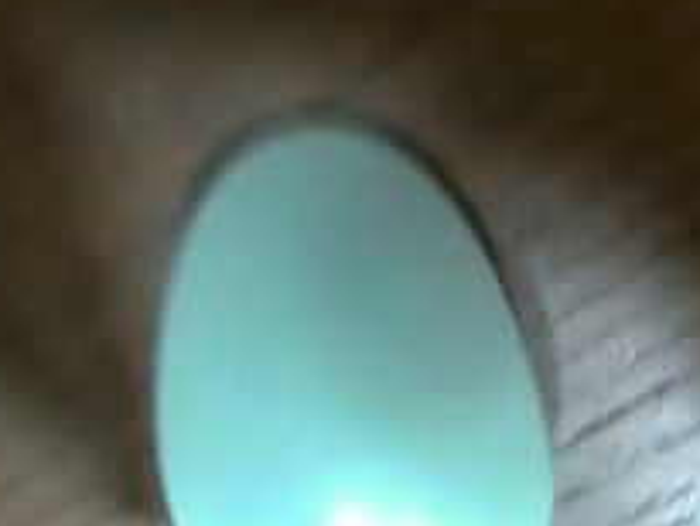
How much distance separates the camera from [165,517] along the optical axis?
107 mm

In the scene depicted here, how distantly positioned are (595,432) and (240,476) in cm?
3.2

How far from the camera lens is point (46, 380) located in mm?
102

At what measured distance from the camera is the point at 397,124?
8.8 centimetres

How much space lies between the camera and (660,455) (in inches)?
3.89

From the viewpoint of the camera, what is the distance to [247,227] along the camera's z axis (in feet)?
0.30

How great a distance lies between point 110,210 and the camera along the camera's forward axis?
0.09m

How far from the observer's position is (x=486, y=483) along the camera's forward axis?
9.5cm

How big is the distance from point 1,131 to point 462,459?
0.150ft

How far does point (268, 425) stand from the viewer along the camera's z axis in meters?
0.10

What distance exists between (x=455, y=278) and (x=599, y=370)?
0.053 feet

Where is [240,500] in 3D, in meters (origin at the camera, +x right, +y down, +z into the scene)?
(-0.009, 0.021, 0.098)

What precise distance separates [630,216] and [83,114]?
0.145 ft

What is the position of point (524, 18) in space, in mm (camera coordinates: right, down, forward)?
(13, -18, 84)

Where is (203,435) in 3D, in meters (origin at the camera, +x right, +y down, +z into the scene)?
(-0.012, 0.015, 0.097)

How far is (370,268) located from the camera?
9.1 cm

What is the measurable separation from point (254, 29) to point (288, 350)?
0.084ft

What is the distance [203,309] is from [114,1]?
0.03 m
